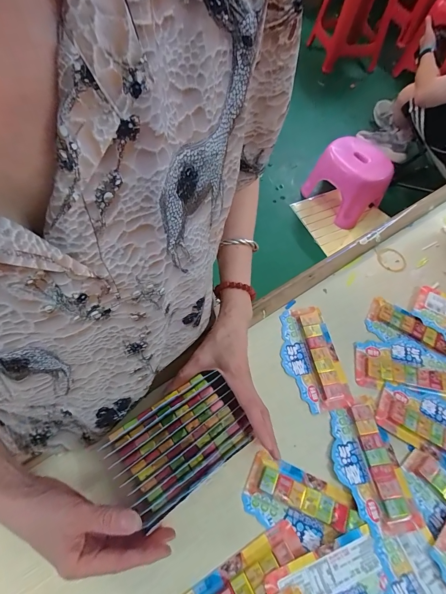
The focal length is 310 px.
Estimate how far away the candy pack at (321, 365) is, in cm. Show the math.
Edges: (289, 304), (330, 410)
True size ≈ 15.8 cm
Size in pixels = sqrt((330 - 289)^2 + (410 - 304)^2) = 114 px
Distance = focal length * true size / size in pixels = 310 * 15.8 / 114 = 43.0 cm
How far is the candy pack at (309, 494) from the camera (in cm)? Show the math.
Edges: (250, 470), (362, 525)
True size ≈ 14.1 cm
Size in pixels = sqrt((362 - 250)^2 + (525 - 470)^2) = 125 px
Distance = focal length * true size / size in pixels = 310 * 14.1 / 125 = 35.0 cm
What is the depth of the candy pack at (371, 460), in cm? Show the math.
Edges: (337, 408), (398, 535)
True size ≈ 16.7 cm
Size in pixels = sqrt((398 - 337)^2 + (535 - 408)^2) = 141 px
Distance = focal length * true size / size in pixels = 310 * 16.7 / 141 = 36.7 cm
